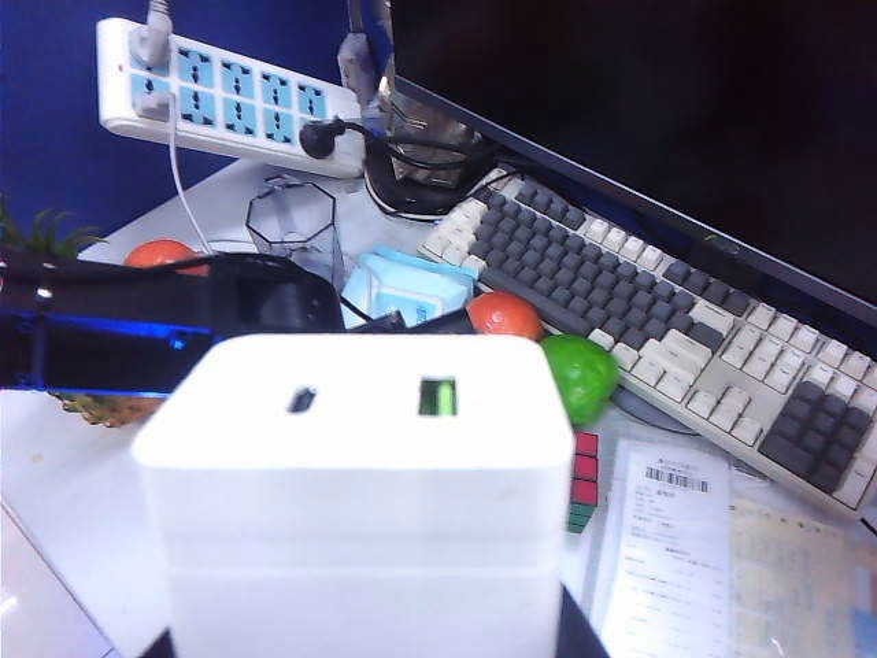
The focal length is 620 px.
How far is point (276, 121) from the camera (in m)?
0.65
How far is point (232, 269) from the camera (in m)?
0.28
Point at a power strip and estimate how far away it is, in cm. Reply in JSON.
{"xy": [241, 106], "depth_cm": 62.4}
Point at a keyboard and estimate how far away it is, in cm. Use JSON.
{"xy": [772, 390], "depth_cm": 52.3}
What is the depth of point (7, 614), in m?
0.46
